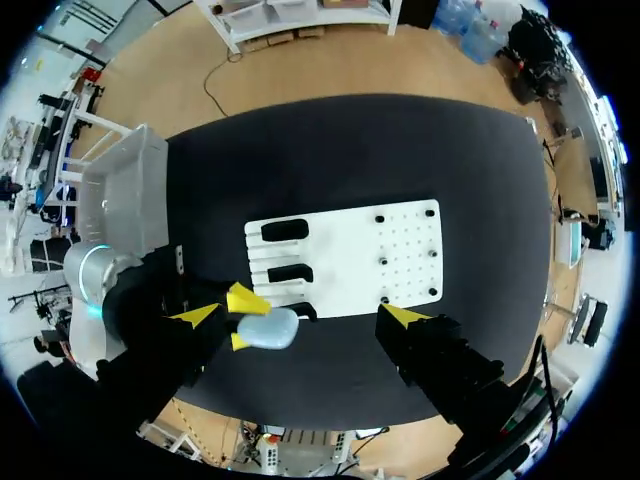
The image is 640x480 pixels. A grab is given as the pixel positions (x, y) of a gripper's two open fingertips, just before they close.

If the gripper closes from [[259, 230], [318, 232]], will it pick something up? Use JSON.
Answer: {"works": true}

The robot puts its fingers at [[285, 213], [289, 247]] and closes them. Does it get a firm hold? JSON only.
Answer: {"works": true}

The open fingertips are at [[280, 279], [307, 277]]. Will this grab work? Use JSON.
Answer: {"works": false, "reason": "too_narrow"}

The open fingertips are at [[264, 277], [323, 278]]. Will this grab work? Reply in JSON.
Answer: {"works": true}

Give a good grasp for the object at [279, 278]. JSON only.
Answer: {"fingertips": [[290, 257], [294, 285]]}

